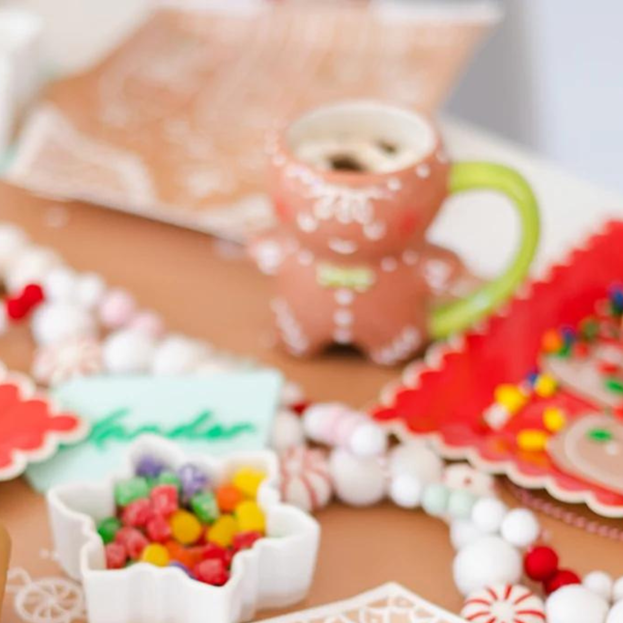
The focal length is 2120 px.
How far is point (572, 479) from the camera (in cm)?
87.0
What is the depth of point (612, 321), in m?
0.973
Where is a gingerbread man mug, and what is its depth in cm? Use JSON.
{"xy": [375, 231], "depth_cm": 89.9}
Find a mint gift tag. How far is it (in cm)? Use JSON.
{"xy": [160, 415], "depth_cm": 89.2}
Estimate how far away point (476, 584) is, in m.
0.826
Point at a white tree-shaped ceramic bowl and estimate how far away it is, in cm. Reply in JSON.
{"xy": [173, 585], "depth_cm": 79.0}
